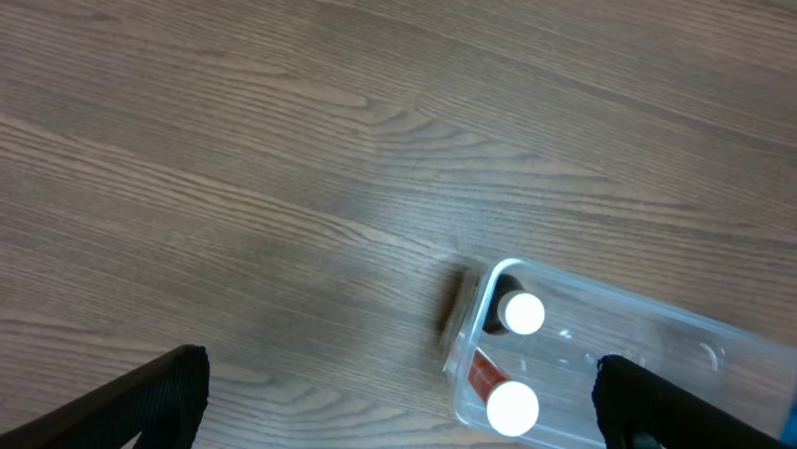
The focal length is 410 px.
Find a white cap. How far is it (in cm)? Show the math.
Location: (513, 404)
Edge pixels: (493, 390), (530, 427)
Apparent size = √((530 - 493)² + (427 - 390)²) = 52 px
Physical size ≈ 3.4 cm
Distance = focal length × physical size / apparent size = 410 × 3.4 / 52 = 26.8 cm
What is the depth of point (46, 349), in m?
0.36
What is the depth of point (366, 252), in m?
0.40
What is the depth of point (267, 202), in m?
0.39
